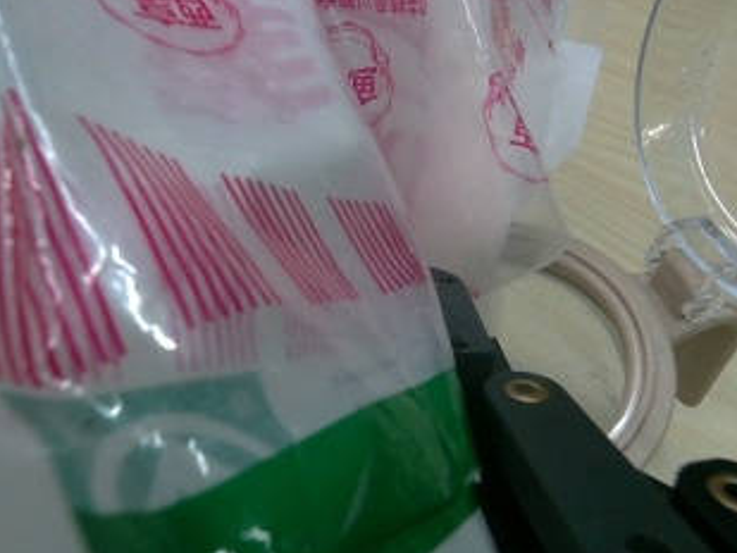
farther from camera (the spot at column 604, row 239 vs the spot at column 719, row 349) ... spot at column 604, row 239
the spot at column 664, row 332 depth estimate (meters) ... 0.119
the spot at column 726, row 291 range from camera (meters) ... 0.113
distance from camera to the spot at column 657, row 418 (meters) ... 0.094
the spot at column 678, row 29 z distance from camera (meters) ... 0.111
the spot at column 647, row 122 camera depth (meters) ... 0.120
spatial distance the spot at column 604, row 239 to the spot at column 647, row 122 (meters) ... 0.140
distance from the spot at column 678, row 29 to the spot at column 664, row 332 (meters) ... 0.067
